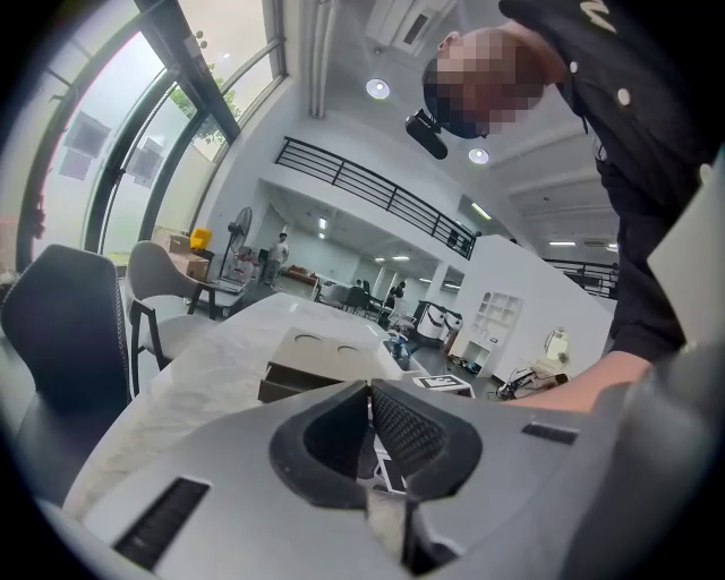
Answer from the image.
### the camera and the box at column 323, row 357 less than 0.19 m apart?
no

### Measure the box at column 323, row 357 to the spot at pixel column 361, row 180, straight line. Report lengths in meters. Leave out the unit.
4.75

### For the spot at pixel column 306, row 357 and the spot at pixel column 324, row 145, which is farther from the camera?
spot at pixel column 324, row 145

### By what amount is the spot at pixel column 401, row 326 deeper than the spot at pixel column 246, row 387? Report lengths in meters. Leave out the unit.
3.70

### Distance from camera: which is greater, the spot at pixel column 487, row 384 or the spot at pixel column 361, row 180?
spot at pixel column 361, row 180

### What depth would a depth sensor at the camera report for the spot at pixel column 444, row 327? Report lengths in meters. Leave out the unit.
4.28

